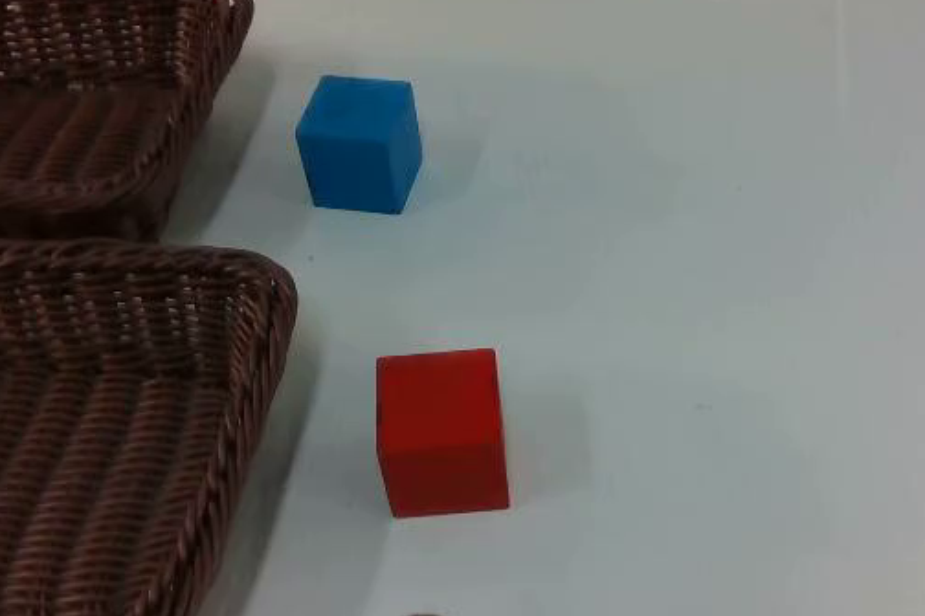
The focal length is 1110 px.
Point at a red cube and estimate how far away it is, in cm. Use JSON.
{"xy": [443, 431], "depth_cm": 43.4}
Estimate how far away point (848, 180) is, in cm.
58.9
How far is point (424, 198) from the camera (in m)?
0.60
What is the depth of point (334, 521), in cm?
46.9
